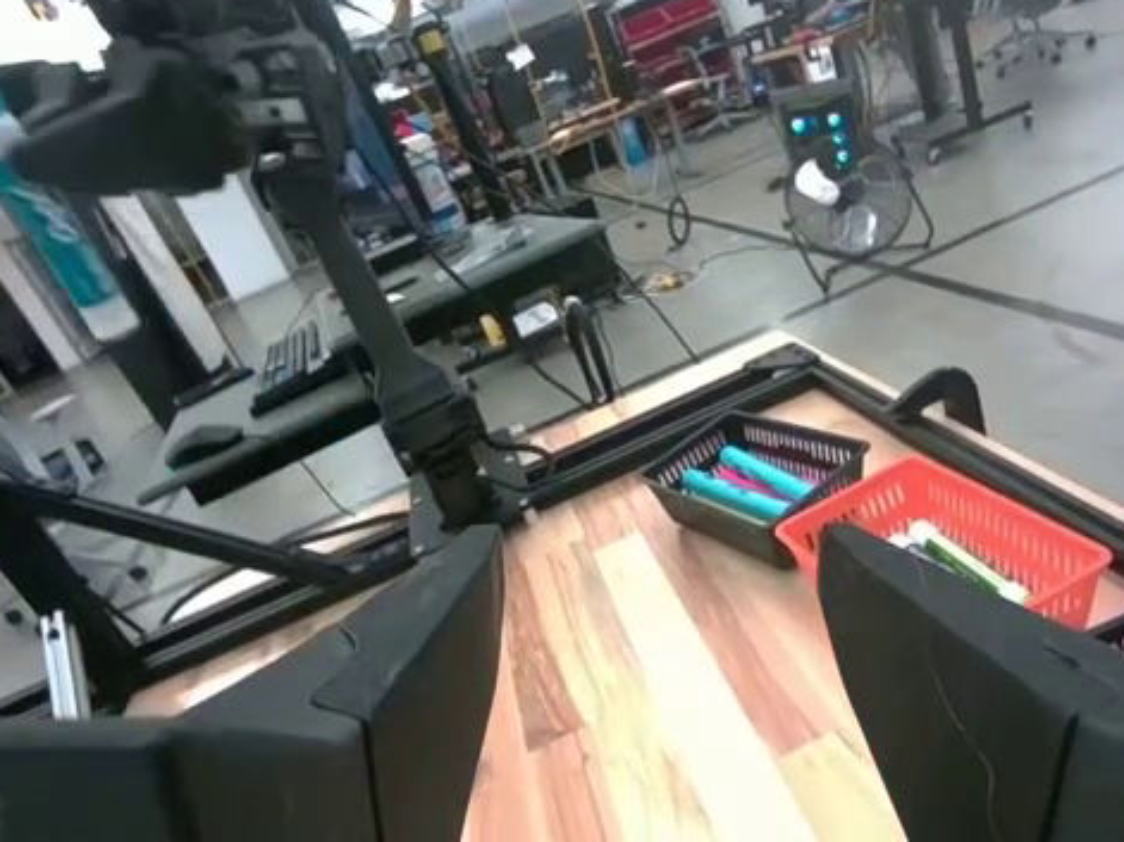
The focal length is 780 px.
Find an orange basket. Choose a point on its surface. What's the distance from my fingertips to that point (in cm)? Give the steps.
Where the fingertips would meet: pixel (661, 548), depth ≈ 10.9 cm
Orange basket: pixel (1032, 552), depth ≈ 43.0 cm
Forward = object depth − fingertip depth = 43.0 − 10.9 = 32.1 cm
Right of the fingertips ≈ 23.9 cm
Down from the fingertips ≈ 5.8 cm
Total distance = √(forward² + right² + down²) = √(32.1² + 23.9² + 5.8²) = 40.4 cm
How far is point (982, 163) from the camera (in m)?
4.124
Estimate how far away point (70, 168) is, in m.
0.315
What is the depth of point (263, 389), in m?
1.240
